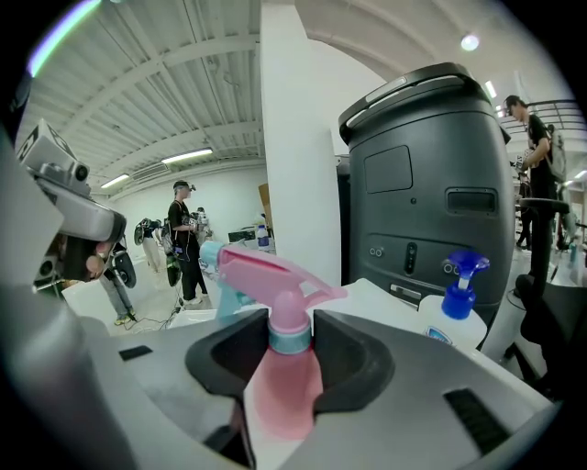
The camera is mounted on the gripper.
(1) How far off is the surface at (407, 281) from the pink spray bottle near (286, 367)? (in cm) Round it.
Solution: roughly 40 cm
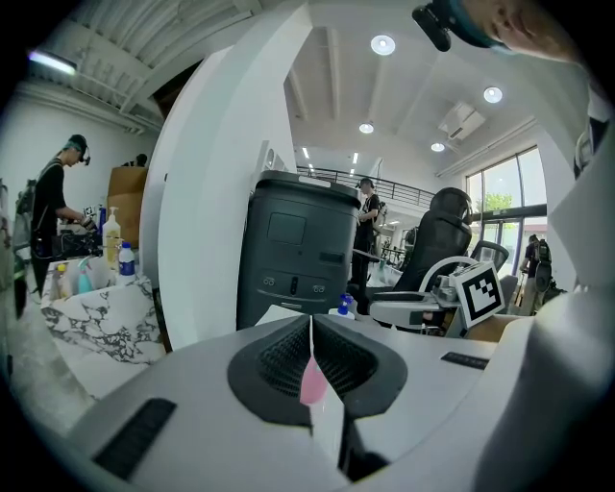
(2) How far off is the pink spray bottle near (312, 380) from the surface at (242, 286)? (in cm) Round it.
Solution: roughly 51 cm
